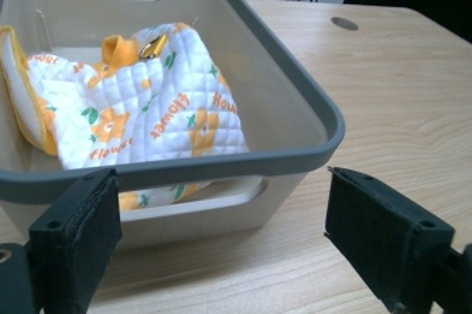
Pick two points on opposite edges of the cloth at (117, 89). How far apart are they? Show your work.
True size ≈ 13.0 cm
Edge pixels: (11, 100), (223, 80)
Size in pixels = √((223 − 11)² + (100 − 80)²) = 213 px
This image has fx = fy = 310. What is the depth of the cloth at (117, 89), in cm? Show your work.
Distance = focal length × true size ÷ size in pixels = 310 × 13.0 ÷ 213 = 18.9 cm
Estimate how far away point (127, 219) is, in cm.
15.2
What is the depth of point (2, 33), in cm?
18.2
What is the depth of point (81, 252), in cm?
7.1
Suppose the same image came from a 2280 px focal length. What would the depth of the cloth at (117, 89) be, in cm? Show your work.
Distance = focal length × true size ÷ size in pixels = 2280 × 13.0 ÷ 213 = 139.2 cm
